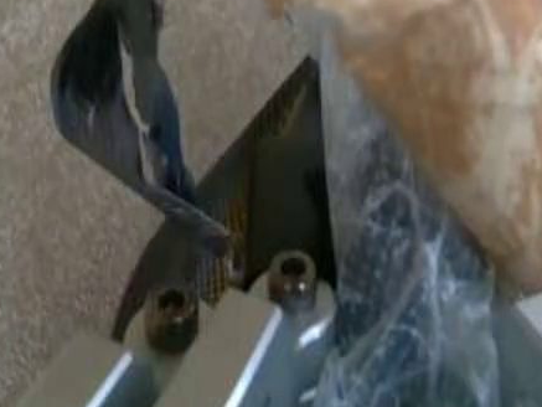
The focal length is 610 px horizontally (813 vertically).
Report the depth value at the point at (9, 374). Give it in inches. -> It's roughly 13.2 in from the lens.
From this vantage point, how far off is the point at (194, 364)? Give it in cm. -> 8.6 cm from the camera.
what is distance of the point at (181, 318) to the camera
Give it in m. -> 0.100 m.
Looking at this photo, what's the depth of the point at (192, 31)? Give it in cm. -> 40.4 cm.
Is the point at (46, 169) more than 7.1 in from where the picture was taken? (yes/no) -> yes
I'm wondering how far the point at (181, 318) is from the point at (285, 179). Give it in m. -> Approximately 0.035 m.
